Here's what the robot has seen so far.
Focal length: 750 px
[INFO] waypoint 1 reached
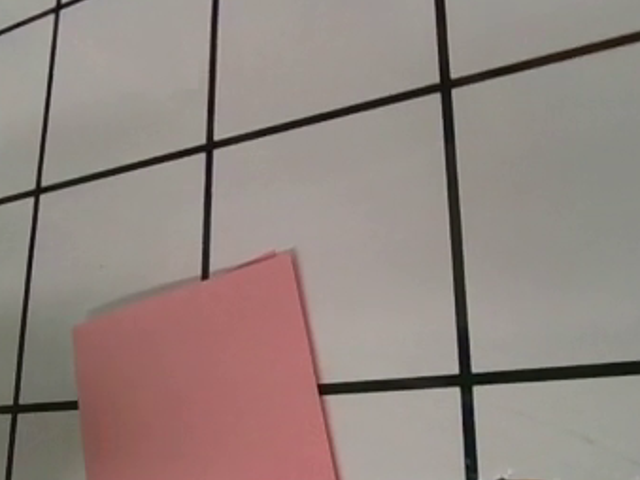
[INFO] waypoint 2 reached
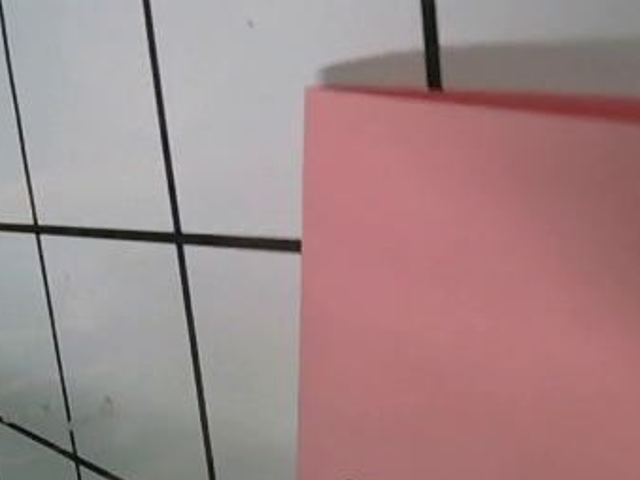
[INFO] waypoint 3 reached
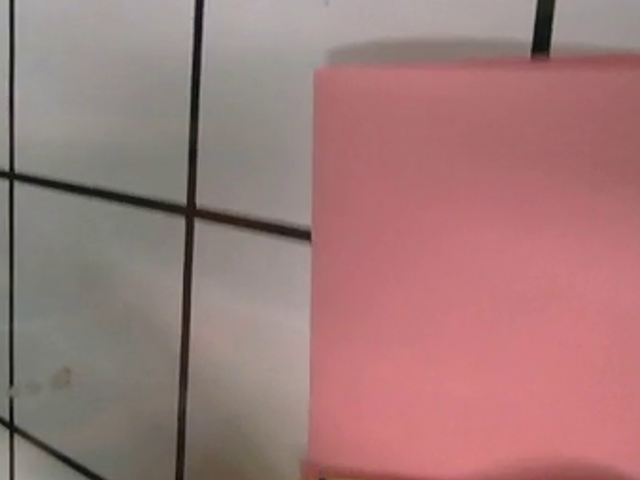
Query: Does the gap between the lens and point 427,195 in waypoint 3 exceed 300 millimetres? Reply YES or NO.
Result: NO
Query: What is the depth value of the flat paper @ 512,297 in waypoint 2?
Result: It's about 150 millimetres away.
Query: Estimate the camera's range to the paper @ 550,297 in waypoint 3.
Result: The paper @ 550,297 in waypoint 3 sits about 152 millimetres away.
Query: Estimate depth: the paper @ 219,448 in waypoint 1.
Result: The depth is 262 millimetres.
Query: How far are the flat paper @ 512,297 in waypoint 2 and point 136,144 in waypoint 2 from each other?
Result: That's roughly 137 millimetres.
